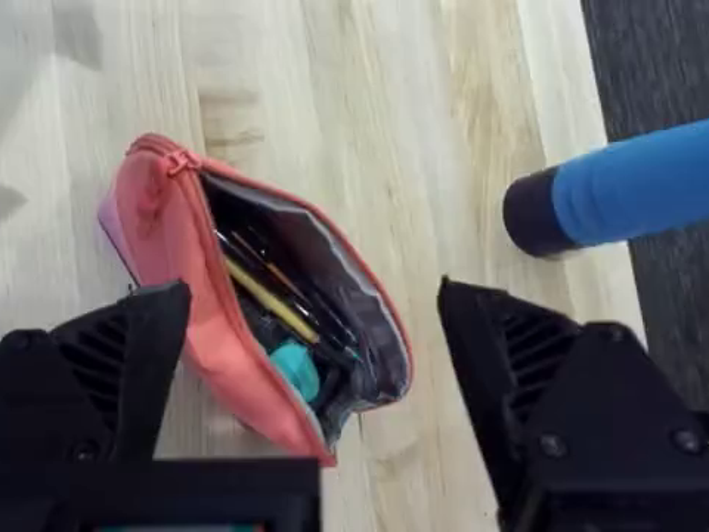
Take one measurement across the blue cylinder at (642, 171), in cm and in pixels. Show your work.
Physical span ≈ 6.9 cm
Endpoints: (634, 137), (658, 232)
Span in pixels = √((658 − 634)² + (232 − 137)²) = 98 px
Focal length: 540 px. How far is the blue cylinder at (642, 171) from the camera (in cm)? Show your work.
Depth = focal length × physical span ÷ span in pixels = 540 × 6.9 ÷ 98 = 38.0 cm
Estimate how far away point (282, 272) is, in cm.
36.0
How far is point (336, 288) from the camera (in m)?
0.349
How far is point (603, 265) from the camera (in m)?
0.515
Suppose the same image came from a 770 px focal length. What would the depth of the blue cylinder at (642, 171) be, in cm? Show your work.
Depth = focal length × physical span ÷ span in pixels = 770 × 6.9 ÷ 98 = 54.2 cm
